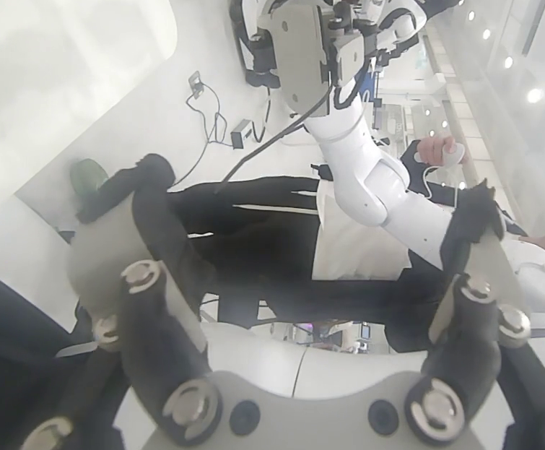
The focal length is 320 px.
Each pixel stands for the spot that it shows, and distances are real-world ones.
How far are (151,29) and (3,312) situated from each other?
56.3cm

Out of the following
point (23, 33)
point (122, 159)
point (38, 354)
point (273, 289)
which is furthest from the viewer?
point (122, 159)

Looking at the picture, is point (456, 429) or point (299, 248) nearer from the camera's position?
point (456, 429)

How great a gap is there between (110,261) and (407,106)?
655.3 centimetres

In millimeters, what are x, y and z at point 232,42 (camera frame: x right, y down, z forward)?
(-260, -1266, 2159)

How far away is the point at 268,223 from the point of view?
0.921 m

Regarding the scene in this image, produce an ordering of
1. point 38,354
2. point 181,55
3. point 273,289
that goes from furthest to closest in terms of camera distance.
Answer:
point 181,55
point 273,289
point 38,354

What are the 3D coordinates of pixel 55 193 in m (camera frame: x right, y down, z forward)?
(-0.683, -0.116, 1.162)

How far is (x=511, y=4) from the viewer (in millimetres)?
4587

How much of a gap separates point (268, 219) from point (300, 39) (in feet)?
2.547

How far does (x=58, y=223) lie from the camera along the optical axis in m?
1.188

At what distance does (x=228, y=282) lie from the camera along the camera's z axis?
0.908 metres

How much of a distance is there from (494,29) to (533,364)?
287.82 inches

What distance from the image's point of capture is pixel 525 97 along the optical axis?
4.575 metres

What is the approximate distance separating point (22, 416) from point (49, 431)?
0.731 meters

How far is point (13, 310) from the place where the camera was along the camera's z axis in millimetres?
693

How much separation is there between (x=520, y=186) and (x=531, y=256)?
563.6cm

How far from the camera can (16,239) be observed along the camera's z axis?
703mm

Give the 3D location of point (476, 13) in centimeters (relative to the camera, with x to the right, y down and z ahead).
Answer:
(394.0, -409.6, 525.3)

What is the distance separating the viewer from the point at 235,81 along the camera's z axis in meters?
2.259

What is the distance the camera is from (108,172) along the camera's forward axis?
1349 mm

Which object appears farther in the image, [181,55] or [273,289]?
[181,55]
